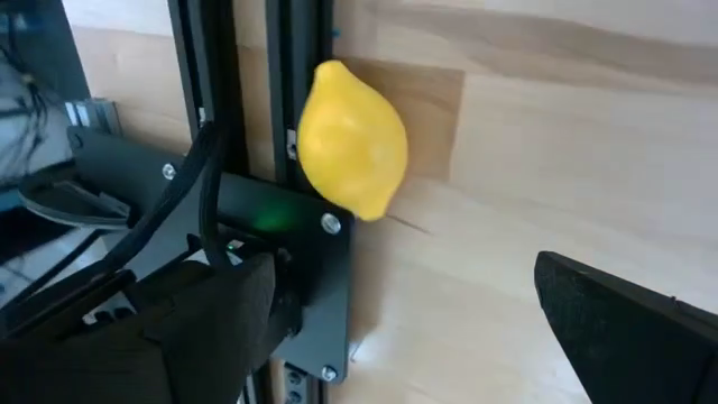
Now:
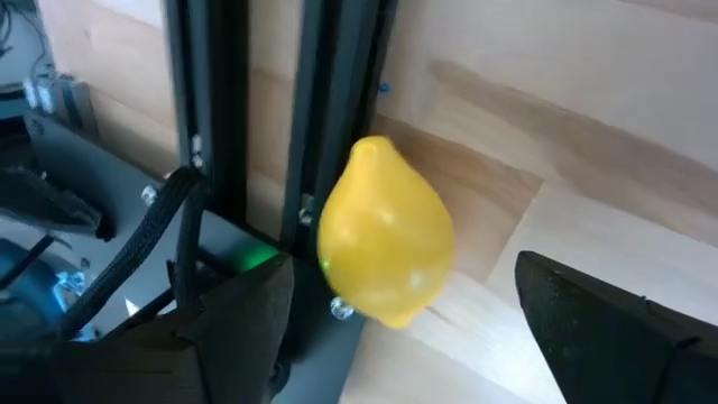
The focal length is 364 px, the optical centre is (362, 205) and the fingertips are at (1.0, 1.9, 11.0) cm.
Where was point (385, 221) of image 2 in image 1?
[348, 125]
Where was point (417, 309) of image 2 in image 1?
[388, 197]
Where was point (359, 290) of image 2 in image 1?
[339, 186]
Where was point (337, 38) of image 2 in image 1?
[291, 4]
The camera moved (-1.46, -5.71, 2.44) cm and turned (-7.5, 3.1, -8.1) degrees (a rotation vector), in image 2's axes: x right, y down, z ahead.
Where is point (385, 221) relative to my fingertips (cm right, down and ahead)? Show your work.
Match in image 1: (348, 125)
Lens distortion: small
Without the rotation = (348, 125) rotated by (7.5, -3.1, 8.1) degrees = (343, 70)
Disparity in y = 70 - 221 = -151 px
Pixels from centre = 70 - 205 = -135 px
Depth = (focal length * move down - pixels from centre * move ahead) / disparity = (364 * (-5.71) - (-135) * 2.44) / (-151) = (-2078.44 - (-329.4)) / (-151) = -1749.04 / (-151) = 11.6 cm
Right of the camera = (x - centre x) * depth / focal length = (385 - 362) * 11.6 / 364 = 0.7 cm
Down from the camera = (y - centre y) * depth / focal length = (221 - 205) * 11.6 / 364 = 0.5 cm
Offset = (right, down, depth) - fingertips = (0.7, 0.5, 11.6) - (1.0, 1.9, 11.0) = (-0.3, -1.4, 0.6) cm
Would closing now pinch that exact spot? maybe
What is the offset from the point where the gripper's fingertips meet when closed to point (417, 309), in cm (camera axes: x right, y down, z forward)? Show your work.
Match in image 1: (388, 197)
Lens distortion: small
Without the rotation = (388, 197) rotated by (7.5, -3.1, 8.1) degrees = (373, 152)
Disparity in y = 152 - 309 = -157 px
Pixels from centre = 152 - 205 = -53 px
Depth = (focal length * move down - pixels from centre * move ahead) / disparity = (364 * (-5.71) - (-53) * 2.44) / (-157) = (-2078.44 - (-129.32)) / (-157) = -1949.12 / (-157) = 12.4 cm
Right of the camera = (x - centre x) * depth / focal length = (417 - 362) * 12.4 / 364 = 1.9 cm
Down from the camera = (y - centre y) * depth / focal length = (309 - 205) * 12.4 / 364 = 3.5 cm
Offset = (right, down, depth) - fingertips = (1.9, 3.5, 12.4) - (1.0, 1.9, 11.0) = (0.9, 1.6, 1.4) cm
Would closing now pinch that exact spot? no
